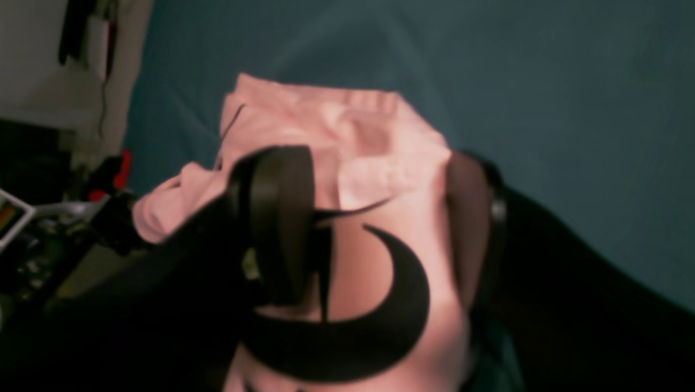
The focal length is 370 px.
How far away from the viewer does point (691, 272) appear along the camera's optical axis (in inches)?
3.56

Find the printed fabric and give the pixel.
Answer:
[377, 147]

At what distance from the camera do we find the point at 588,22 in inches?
4.53

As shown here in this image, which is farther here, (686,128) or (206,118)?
(206,118)

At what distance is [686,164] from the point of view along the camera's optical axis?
93mm

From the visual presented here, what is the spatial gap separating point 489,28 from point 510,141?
1.86 inches

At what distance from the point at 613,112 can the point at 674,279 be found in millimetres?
51

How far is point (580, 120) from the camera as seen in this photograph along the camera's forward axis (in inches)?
4.50

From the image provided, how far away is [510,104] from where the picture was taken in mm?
132

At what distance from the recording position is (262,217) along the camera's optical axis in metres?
0.081

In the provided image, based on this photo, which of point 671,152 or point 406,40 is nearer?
point 671,152

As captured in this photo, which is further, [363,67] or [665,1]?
[363,67]

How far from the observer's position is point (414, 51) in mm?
168

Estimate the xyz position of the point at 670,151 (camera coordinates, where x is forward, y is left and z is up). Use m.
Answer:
(0.096, -0.090, 0.012)

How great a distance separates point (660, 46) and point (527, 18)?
0.044 metres

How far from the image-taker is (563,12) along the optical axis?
0.121 meters

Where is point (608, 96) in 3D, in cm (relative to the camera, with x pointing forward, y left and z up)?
(10.9, -8.1, 3.1)
